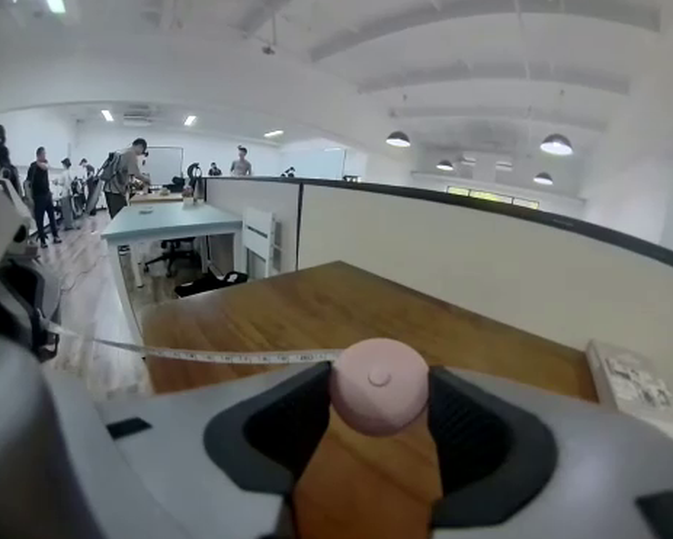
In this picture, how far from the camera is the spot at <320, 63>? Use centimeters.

About 334.2 centimeters

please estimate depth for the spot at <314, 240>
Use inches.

About 35.2 inches

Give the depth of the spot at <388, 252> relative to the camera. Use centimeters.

About 64.0 centimeters

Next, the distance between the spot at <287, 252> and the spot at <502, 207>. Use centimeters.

About 91.2 centimeters

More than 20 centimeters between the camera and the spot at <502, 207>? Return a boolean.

True

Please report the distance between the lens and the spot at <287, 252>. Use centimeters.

About 106.7 centimeters

